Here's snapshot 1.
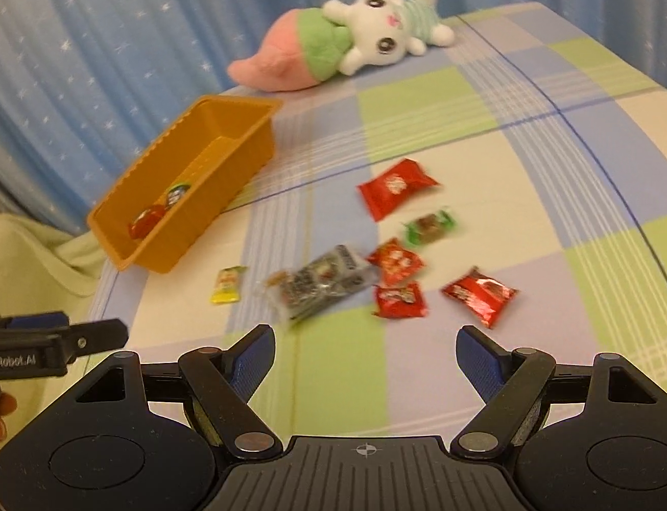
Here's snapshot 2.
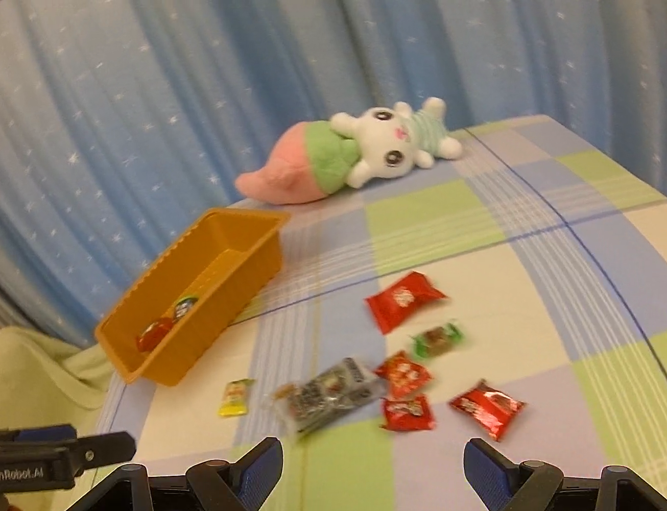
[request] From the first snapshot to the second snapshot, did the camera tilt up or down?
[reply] Up
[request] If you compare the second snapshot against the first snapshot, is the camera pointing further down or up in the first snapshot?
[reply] Down
